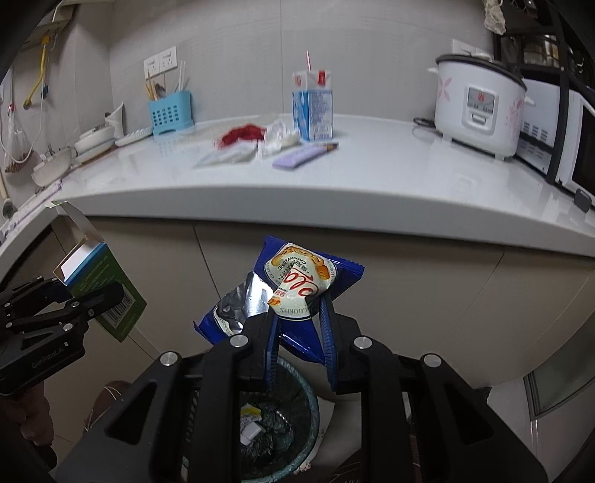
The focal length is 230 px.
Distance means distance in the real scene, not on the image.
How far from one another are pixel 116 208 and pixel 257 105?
21.68 inches

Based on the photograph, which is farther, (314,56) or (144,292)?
(314,56)

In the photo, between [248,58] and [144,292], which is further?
[248,58]

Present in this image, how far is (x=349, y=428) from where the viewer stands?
52.8 cm

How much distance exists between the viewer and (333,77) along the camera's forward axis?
53.0 centimetres

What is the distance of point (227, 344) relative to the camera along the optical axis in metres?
0.07

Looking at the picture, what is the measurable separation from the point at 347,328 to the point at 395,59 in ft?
2.34

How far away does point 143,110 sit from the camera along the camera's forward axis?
0.64m

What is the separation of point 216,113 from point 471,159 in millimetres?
733

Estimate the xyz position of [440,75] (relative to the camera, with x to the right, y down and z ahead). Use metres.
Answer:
(0.313, -0.381, 0.345)

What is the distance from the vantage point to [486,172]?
25.1 cm

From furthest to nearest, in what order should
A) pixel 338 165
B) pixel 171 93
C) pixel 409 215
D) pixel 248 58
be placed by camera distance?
pixel 171 93
pixel 248 58
pixel 338 165
pixel 409 215

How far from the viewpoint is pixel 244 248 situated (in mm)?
260

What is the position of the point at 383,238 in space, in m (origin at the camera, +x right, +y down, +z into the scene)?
(0.080, -0.004, 0.218)

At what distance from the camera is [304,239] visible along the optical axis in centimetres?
23.6

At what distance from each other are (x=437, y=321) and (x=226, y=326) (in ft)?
1.03

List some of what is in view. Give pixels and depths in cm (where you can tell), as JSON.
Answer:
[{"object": "waste basket", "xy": [314, 405], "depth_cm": 30.8}, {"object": "crumpled blue cookie wrapper", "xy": [301, 275], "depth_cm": 11.0}, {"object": "medicine box", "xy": [104, 271]}]

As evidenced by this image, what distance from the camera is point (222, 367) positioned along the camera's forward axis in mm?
61
